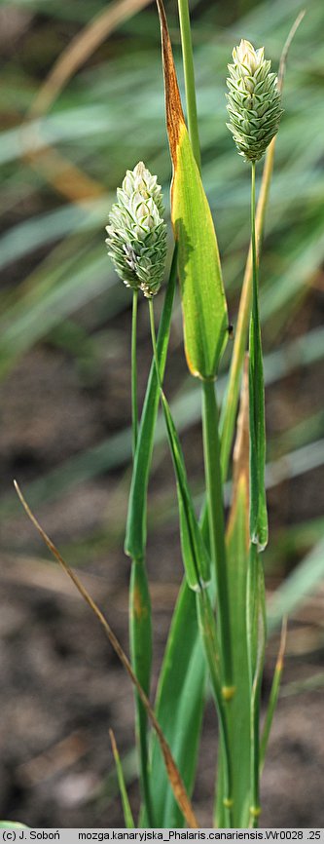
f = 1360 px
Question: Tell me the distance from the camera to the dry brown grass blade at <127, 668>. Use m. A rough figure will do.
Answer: 0.35 m

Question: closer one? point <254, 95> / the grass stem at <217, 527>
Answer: Point <254, 95>

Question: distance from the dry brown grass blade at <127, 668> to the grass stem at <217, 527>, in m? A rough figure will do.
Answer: 0.04 m

